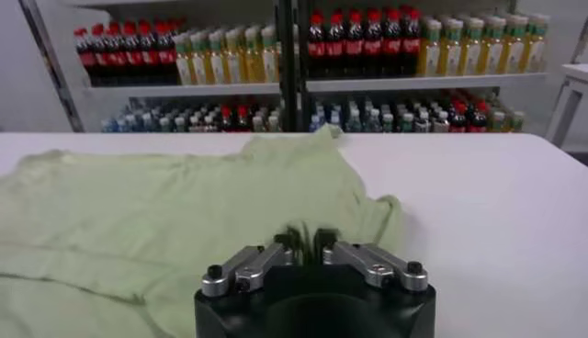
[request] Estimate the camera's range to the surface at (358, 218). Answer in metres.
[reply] Looks like 0.338 metres.
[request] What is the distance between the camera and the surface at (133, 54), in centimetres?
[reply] Close to 125.8 centimetres.
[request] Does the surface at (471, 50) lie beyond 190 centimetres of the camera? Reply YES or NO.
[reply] NO
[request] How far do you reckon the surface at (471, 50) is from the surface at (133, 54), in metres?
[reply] Close to 1.336 metres.
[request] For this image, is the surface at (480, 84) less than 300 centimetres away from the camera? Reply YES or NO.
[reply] YES
